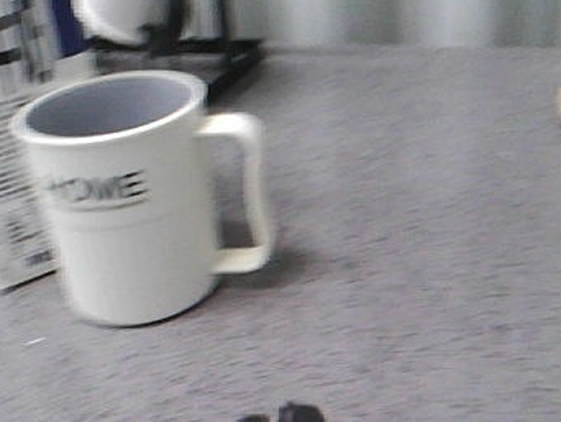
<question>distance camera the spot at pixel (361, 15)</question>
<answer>70.9cm, roughly.</answer>
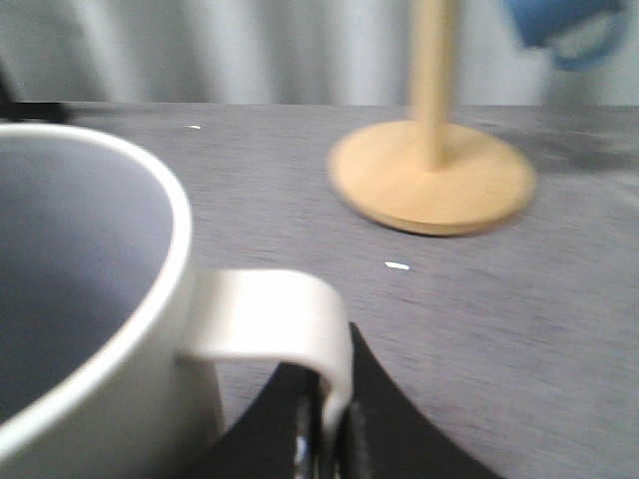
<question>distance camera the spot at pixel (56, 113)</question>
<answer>46.3cm, roughly.</answer>
